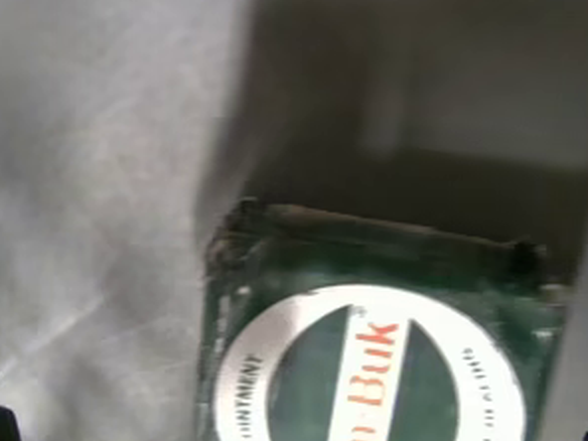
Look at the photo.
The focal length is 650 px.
Of the two, the spot at x=223, y=410 and the spot at x=112, y=287, the farther is the spot at x=112, y=287.
The spot at x=167, y=223 has a depth from the camera of 5.4 in.
Seen from the camera, the spot at x=573, y=422 lies at a depth of 5.4 in.
